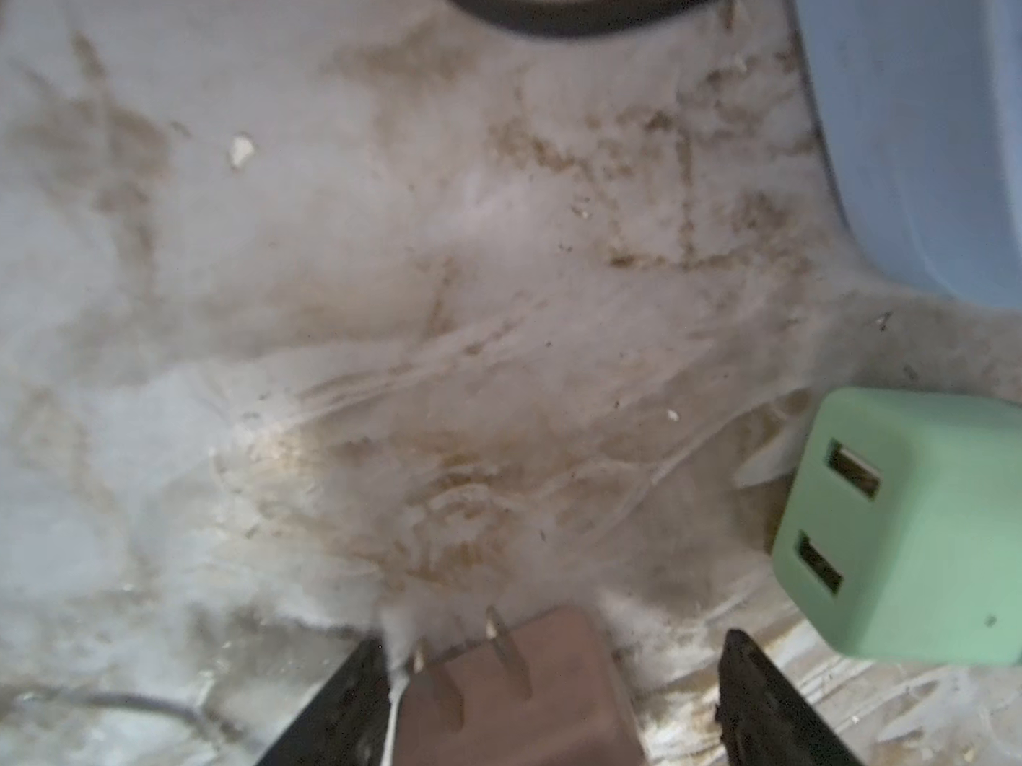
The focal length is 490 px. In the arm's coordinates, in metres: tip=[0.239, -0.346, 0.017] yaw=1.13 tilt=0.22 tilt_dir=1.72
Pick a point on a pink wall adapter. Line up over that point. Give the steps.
Pink wall adapter: pixel (522, 707)
Spot straight below the gripper: (543, 642)
Offset right in the image ≈ -0.007 m
Offset up in the image ≈ 0.007 m, after correcting for the viewing angle (in raw pixels, the point is below the landing spot)
Image right, in the arm's axes = (cos(yaw), sin(yaw)) = (cos(1.13), sin(1.13)) = (0.427, 0.904)
Image up, in the arm's axes = (-sin(yaw), cos(yaw)) = (-0.904, 0.427)
Move = offset right × image right + offset up × image up = -0.007 × (0.427, 0.904) + 0.007 × (-0.904, 0.427) = (-0.009, -0.003) m
Target = tip + move = (0.239, -0.346) + (-0.009, -0.003) = (0.230, -0.349) m
Distance to move = √((-0.009)² + (-0.003)²) = 0.009 m
Lined up before the move (within 0.02 m)? 0.009 < 0.02, so yes
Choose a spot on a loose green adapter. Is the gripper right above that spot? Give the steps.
Loose green adapter: pixel (950, 529)
Spot straight below the gripper: (543, 642)
Offset right in the image ≈ 0.057 m
Offset up in the image ≈ 0.037 m
Image right, in the arm's axes = (cos(yaw), sin(yaw)) = (cos(1.13), sin(1.13)) = (0.427, 0.904)
Image up, in the arm's axes = (-sin(yaw), cos(yaw)) = (-0.904, 0.427)
Move = offset right × image right + offset up × image up = 0.057 × (0.427, 0.904) + 0.037 × (-0.904, 0.427) = (-0.009, 0.067) m
Target = tip + move = (0.239, -0.346) + (-0.009, 0.067) = (0.230, -0.279) m
Distance to move = √((-0.009)² + 0.067²) = 0.068 m
Lined up (within 0.02 m)? 0.068 ≥ 0.02, so no
